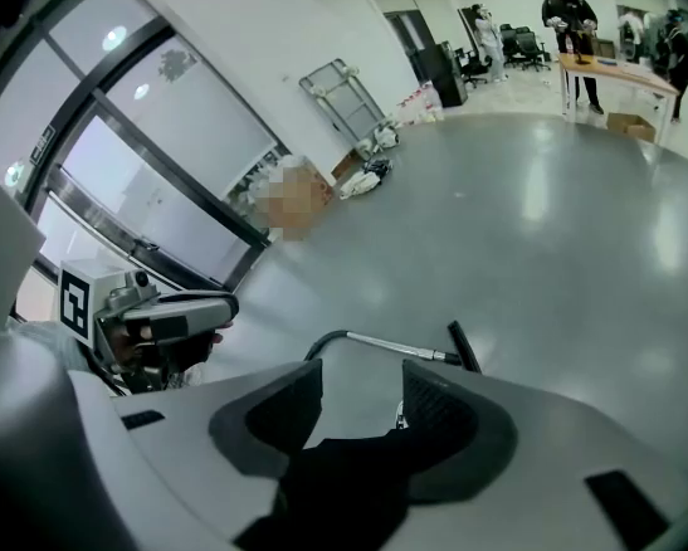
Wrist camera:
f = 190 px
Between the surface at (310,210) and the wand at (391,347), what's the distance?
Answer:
The distance is about 149.1 cm.
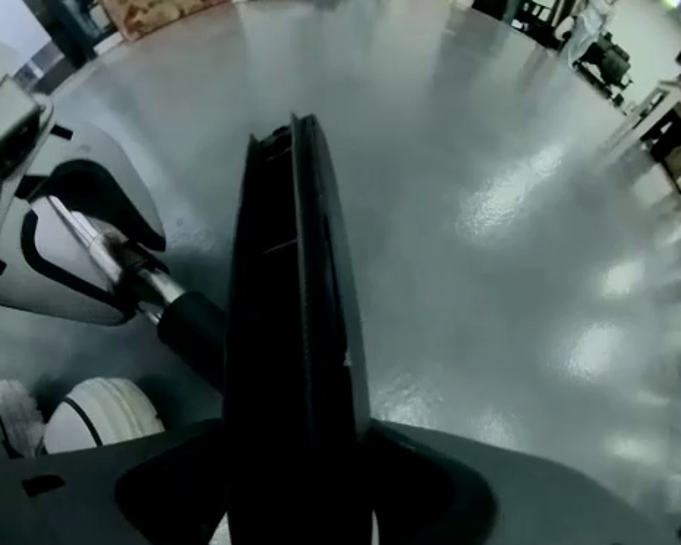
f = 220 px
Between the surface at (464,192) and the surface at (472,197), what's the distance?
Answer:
The distance is about 1.0 cm.
